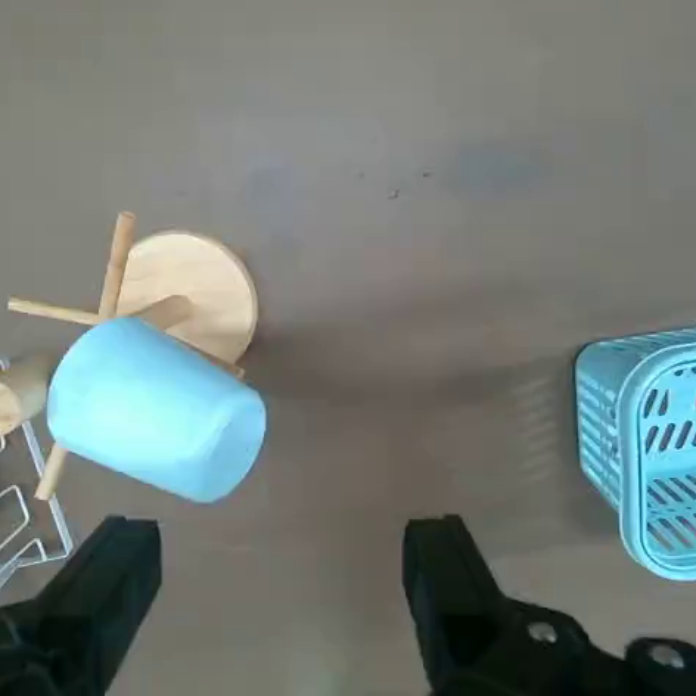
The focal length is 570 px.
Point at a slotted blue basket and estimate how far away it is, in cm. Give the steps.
Location: (686, 407)
Opposite edges: (681, 330), (694, 578)
Size in the image = sqrt((694 - 681)^2 + (578 - 330)^2) = 248 px
Physical size: about 23.8 cm
Distance = focal length * physical size / size in the image = 570 * 23.8 / 248 = 54.7 cm
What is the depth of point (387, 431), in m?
0.60
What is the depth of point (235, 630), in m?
0.66
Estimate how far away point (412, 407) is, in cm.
60.0
